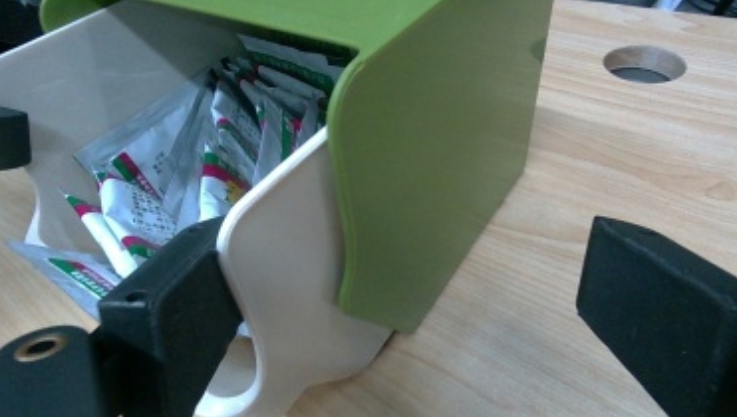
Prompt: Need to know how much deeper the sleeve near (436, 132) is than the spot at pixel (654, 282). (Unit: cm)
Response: 5.5 centimeters

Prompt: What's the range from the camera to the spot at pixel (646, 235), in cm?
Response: 8.3 centimeters

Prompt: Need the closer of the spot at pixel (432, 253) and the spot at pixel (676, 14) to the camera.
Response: the spot at pixel (432, 253)

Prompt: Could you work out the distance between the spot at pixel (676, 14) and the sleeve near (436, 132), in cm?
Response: 32.6 centimeters

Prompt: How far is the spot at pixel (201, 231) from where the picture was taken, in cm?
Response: 8.4 centimeters

